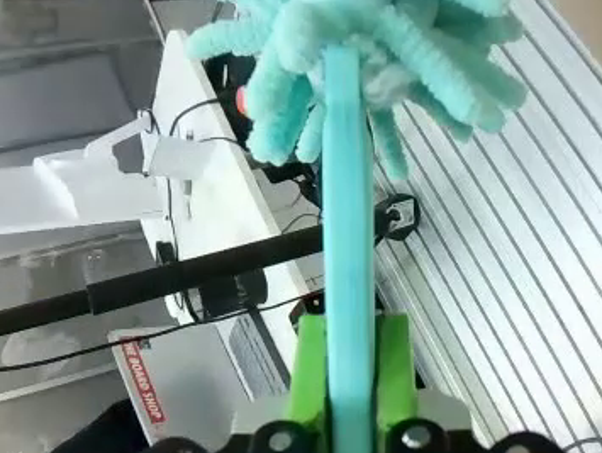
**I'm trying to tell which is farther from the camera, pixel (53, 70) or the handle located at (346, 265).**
Pixel (53, 70), by depth.

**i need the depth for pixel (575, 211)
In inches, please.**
The depth is 19.2 inches.

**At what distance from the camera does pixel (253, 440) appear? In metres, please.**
Maybe 0.106 metres.

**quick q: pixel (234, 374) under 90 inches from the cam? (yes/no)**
Yes.

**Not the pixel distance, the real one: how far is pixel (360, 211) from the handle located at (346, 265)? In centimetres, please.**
My estimate is 1.1 centimetres.

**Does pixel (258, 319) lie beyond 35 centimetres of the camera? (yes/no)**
Yes.

